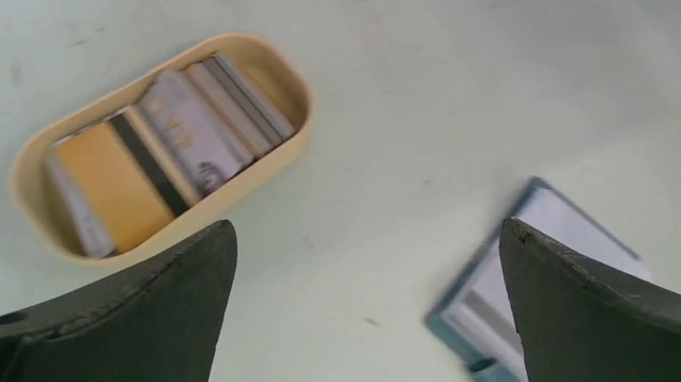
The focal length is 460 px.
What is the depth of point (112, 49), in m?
0.361
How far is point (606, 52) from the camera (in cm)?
45.8
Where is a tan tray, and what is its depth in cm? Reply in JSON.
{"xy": [261, 62], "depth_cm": 34.9}
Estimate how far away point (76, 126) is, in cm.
29.5
